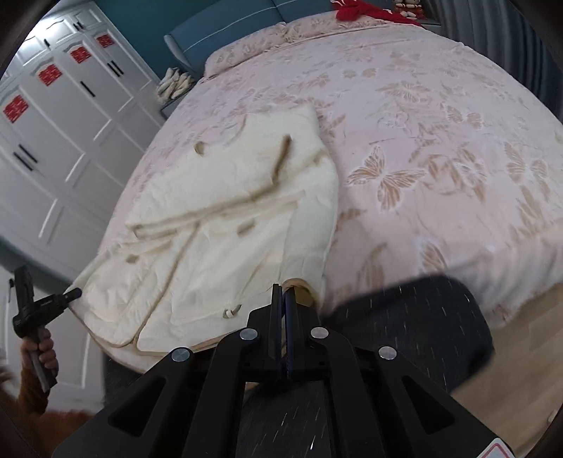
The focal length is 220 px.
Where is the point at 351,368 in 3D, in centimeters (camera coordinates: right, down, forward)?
(2.3, 4.3, 6.0)

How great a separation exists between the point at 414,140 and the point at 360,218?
0.195 metres

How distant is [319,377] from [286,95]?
0.696 m

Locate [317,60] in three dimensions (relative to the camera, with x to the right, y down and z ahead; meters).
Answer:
(0.143, -0.719, 0.667)

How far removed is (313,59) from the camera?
69.1 centimetres

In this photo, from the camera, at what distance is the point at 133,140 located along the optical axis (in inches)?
54.26

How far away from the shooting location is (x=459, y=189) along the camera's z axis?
0.234m

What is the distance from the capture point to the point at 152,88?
1545mm

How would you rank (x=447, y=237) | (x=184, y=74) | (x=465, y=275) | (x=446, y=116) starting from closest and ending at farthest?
(x=465, y=275)
(x=447, y=237)
(x=446, y=116)
(x=184, y=74)

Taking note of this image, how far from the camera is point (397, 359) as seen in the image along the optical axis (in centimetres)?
6.2

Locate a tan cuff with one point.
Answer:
[301, 287]

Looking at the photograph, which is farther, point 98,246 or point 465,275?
point 98,246

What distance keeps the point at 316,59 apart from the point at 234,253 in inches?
34.36

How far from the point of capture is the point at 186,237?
356mm

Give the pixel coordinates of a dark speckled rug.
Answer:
(415, 324)

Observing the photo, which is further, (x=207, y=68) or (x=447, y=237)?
(x=207, y=68)

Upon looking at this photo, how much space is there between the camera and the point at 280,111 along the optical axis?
1.722ft

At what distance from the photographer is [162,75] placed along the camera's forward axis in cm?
156.7

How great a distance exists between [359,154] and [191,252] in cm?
32.5
